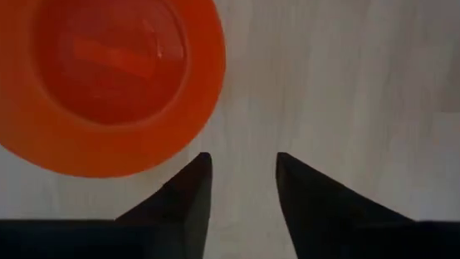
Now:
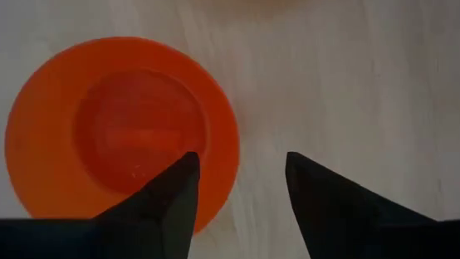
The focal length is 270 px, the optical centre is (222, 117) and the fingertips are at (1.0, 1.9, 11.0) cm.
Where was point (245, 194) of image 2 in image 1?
[206, 145]
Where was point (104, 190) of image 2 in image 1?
[61, 110]
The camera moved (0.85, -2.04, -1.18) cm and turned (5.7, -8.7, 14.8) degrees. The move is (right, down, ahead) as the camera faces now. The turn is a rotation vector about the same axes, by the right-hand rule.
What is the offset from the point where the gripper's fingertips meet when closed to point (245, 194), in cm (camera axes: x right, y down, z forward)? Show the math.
Same point in image 1: (206, 145)
Lens distortion: small
With the camera's turn undone = (206, 145) rotated by (-5.7, 8.7, -14.8) degrees = (258, 170)
Parallax in y = 170 - 194 = -24 px
Pixels from centre = 170 - 117 = 53 px
Depth = (focal length * move down - pixels from centre * move ahead) / parallax = (270 * (-2.04) - 53 * (-1.18)) / (-24) = (-550.8 - (-62.54)) / (-24) = -488.26 / (-24) = 20.3 cm
Right of the camera = (x - centre x) * depth / focal length = (245 - 222) * 20.3 / 270 = 1.7 cm
Down from the camera = (y - centre y) * depth / focal length = (194 - 117) * 20.3 / 270 = 5.8 cm
Offset = (right, down, depth) - fingertips = (1.7, 5.8, 20.3) - (1.0, 1.9, 11.0) = (0.7, 3.9, 9.3) cm
Between the fingers? no
